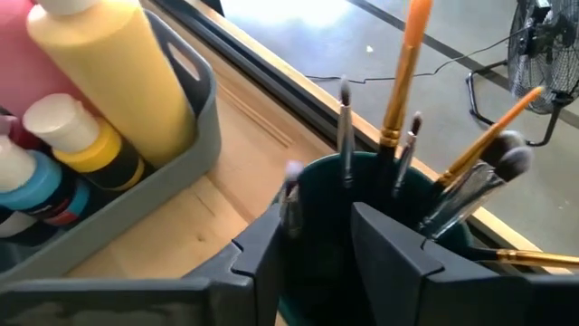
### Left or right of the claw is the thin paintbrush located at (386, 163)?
Right.

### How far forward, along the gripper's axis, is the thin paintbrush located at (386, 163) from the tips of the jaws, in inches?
About 0.7 inches.

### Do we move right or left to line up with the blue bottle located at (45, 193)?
Left.

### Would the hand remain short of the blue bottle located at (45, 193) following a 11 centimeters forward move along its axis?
No.

